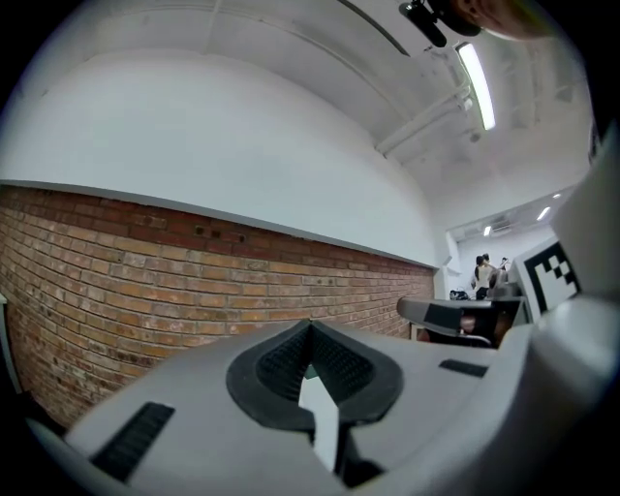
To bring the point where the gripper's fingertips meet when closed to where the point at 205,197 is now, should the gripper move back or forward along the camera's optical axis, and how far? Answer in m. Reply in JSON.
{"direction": "forward", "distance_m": 0.368}

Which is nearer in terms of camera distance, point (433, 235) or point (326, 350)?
point (326, 350)

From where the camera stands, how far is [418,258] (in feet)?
4.844

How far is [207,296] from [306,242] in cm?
57.2

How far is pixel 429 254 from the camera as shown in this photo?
5.908 feet

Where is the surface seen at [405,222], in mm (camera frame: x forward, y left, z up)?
(1456, -1074, 291)

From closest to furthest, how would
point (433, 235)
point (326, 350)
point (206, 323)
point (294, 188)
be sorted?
point (326, 350), point (206, 323), point (294, 188), point (433, 235)

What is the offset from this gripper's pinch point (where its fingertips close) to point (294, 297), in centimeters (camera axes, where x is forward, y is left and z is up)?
(61.9, 8.6, -20.2)

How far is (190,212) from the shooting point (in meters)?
0.506

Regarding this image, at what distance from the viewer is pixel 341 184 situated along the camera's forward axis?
94.5cm

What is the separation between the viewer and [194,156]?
47.2 cm

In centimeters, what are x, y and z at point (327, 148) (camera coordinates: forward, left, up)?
(98.6, -14.3, 75.8)

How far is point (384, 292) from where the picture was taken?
3.856ft

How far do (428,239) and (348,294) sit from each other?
1959 millimetres

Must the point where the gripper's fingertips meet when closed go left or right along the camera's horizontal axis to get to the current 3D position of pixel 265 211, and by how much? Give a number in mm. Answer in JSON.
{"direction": "left", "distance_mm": 193}

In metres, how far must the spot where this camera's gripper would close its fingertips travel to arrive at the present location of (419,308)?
0.117

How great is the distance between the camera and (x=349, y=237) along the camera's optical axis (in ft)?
2.786

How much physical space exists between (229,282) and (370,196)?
3.867 ft

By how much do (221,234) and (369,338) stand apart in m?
0.699

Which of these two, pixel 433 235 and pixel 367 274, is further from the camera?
pixel 433 235

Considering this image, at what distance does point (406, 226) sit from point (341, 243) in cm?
108.3

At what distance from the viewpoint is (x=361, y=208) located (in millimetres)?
1005

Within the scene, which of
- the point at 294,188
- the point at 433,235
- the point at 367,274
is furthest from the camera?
the point at 433,235

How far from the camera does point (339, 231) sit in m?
0.818

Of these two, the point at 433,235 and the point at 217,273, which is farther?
the point at 433,235

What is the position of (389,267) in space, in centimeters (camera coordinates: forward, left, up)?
(130.4, -77.8, -18.9)

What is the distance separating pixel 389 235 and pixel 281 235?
0.916m
